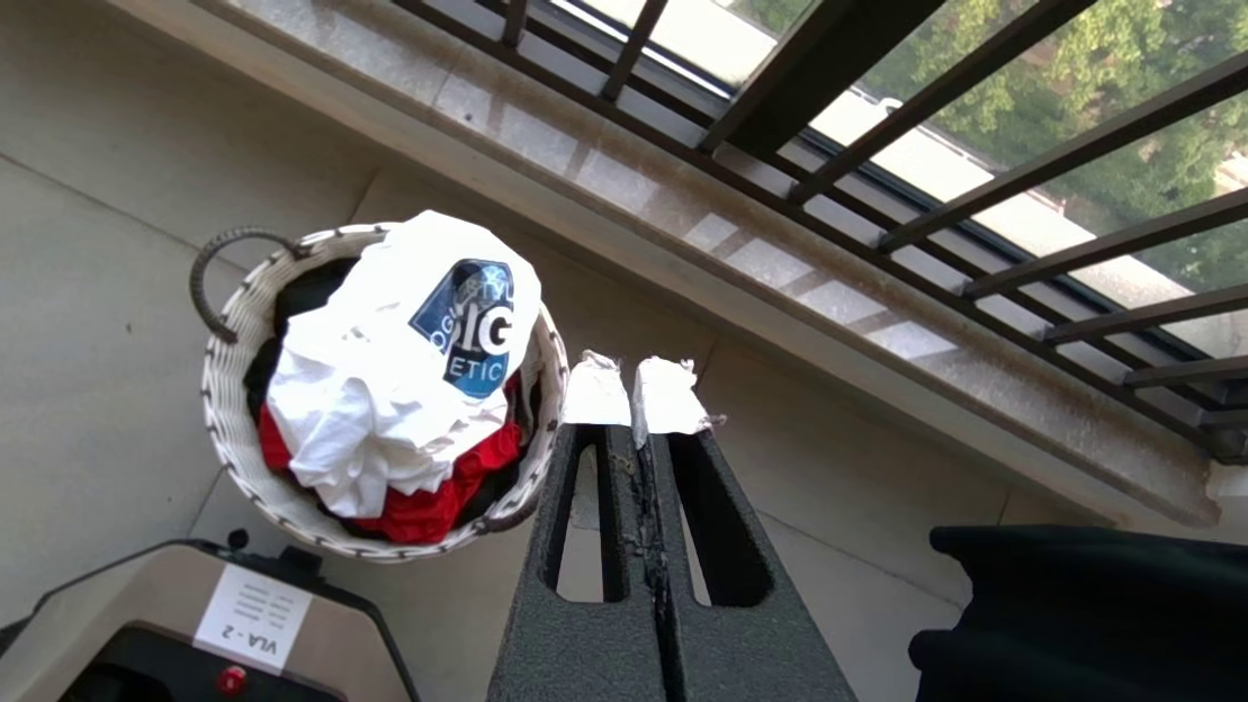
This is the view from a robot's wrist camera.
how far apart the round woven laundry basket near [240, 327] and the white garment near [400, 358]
24.8 centimetres
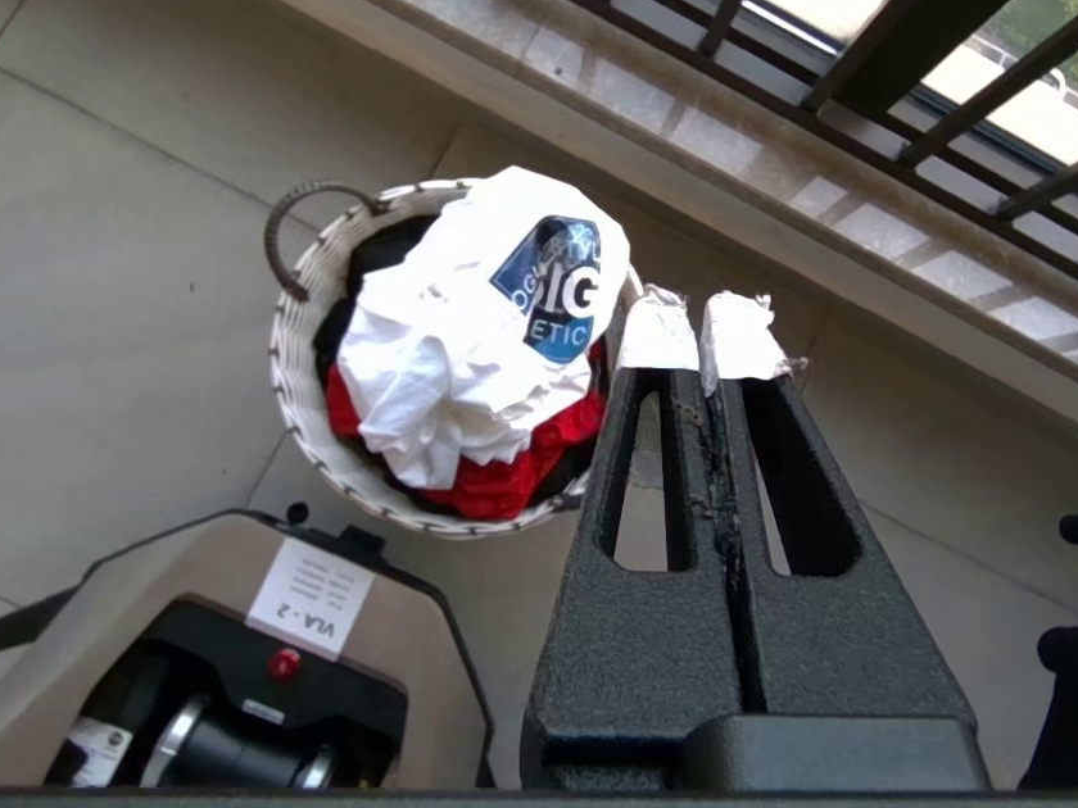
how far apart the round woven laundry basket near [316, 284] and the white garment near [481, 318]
24.9 centimetres
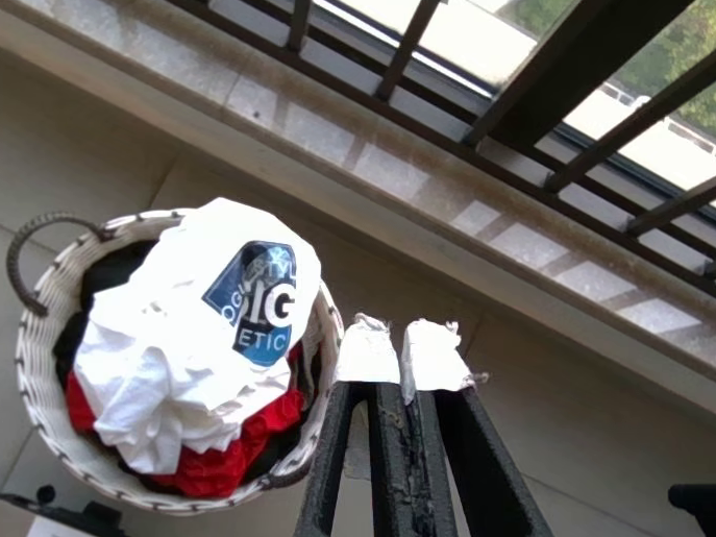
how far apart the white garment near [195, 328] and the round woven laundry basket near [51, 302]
24.7 centimetres
